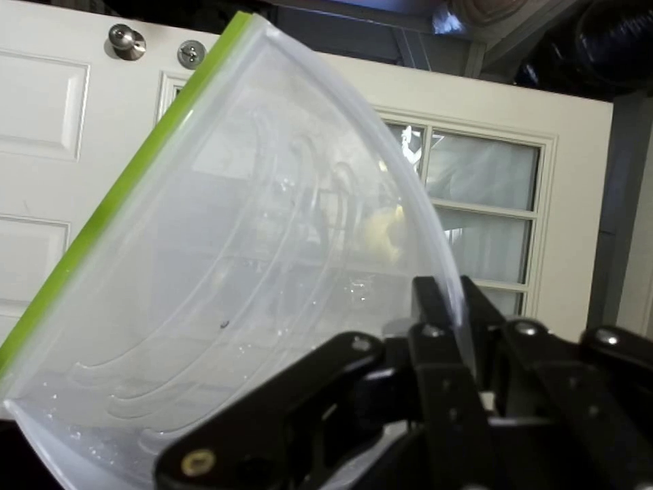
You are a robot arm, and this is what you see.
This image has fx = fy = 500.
What depth does the camera see the point at x=33, y=286 at?
[1] 170.3 centimetres [2] 117.5 centimetres [3] 246.7 centimetres
Answer: [2] 117.5 centimetres
Tell me the distance between the camera and the point at x=193, y=44.
[1] 38.1 centimetres [2] 117.5 centimetres [3] 66.9 centimetres [4] 21.7 centimetres
Answer: [2] 117.5 centimetres
Are the camera and the point at x=371, y=95 separated by more than 190 centimetres?
[1] Yes [2] No
Answer: [2] No
Checking: how far is the point at x=561, y=263 from my camera right now?
[1] 261.9 centimetres [2] 59.8 centimetres [3] 125.1 centimetres [4] 548.1 centimetres
Answer: [3] 125.1 centimetres
How far is the point at x=33, y=286 located from the point at x=435, y=299?
[1] 124.2 centimetres [2] 51.8 centimetres [3] 80.2 centimetres [4] 192.3 centimetres
Answer: [1] 124.2 centimetres
Between the point at x=63, y=216 and the point at x=437, y=29, which is further from where the shot was taken?
[1] the point at x=437, y=29 [2] the point at x=63, y=216
Answer: [1] the point at x=437, y=29
